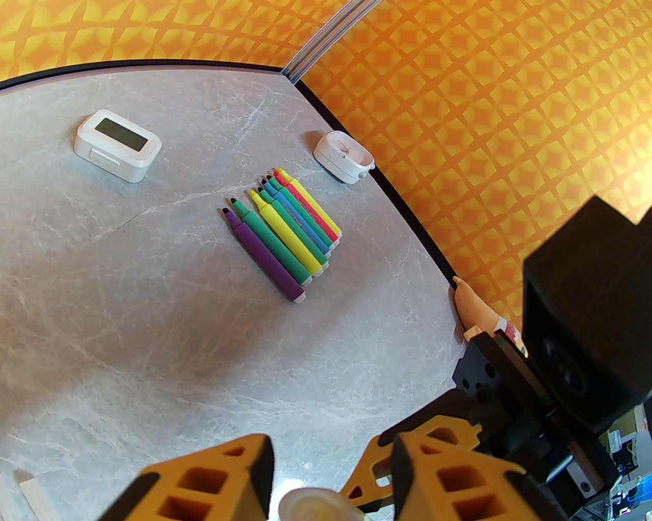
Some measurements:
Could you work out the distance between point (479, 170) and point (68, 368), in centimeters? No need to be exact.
roughly 71 cm
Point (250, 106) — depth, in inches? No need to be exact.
roughly 19 in
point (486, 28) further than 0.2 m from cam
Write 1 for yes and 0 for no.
1
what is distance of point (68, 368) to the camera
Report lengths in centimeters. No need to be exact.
roughly 17 cm
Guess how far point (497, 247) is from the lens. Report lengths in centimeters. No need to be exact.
roughly 65 cm
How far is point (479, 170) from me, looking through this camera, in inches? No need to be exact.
roughly 24 in
